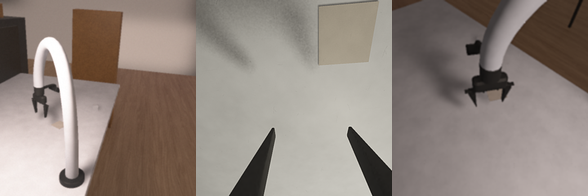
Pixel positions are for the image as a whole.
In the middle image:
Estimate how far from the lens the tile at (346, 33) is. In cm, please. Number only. 14.4
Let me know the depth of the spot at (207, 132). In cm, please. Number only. 22.4
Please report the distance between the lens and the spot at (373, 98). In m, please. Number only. 0.182
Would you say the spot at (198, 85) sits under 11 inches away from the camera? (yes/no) Yes.
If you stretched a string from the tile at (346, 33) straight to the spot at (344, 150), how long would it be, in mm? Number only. 194
